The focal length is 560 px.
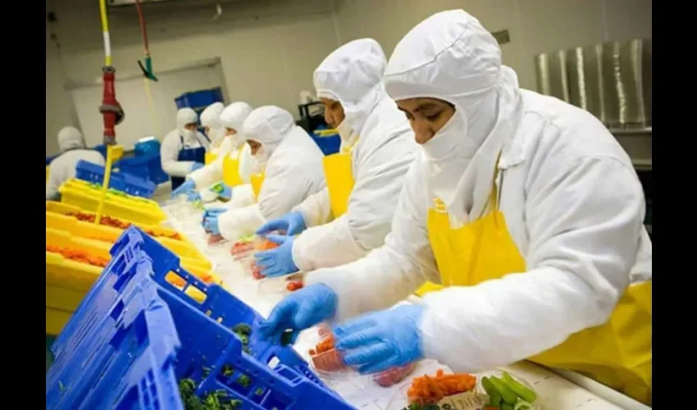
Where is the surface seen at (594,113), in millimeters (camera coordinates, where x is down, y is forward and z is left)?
(-634, 3865, -1709)

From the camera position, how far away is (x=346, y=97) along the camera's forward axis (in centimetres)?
219

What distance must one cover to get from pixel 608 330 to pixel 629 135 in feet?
9.51

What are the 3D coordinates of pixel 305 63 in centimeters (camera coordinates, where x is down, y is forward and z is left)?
(-181, 714, 55)

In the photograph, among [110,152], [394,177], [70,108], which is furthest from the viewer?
[70,108]

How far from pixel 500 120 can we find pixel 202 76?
6.28m

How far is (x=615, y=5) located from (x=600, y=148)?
311 cm

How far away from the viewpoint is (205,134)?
6250 mm

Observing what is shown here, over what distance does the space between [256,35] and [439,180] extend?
605cm

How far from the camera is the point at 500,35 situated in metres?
4.72

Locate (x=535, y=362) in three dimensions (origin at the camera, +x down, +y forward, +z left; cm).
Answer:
(36, 126, -42)

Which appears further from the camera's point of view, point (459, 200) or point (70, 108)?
point (70, 108)

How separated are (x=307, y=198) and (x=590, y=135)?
6.41 feet

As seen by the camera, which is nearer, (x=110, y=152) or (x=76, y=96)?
(x=110, y=152)

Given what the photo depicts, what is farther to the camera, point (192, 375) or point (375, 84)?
point (375, 84)

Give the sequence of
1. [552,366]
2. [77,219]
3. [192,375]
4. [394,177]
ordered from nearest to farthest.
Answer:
[192,375] → [552,366] → [394,177] → [77,219]

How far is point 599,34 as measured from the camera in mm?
3812

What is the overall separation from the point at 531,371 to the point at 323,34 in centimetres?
658

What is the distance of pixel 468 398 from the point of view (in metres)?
1.07

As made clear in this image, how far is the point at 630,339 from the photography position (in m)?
1.18

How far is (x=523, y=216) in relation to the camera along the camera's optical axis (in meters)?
1.17

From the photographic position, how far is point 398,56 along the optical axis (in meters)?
1.23

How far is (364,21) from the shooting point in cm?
673
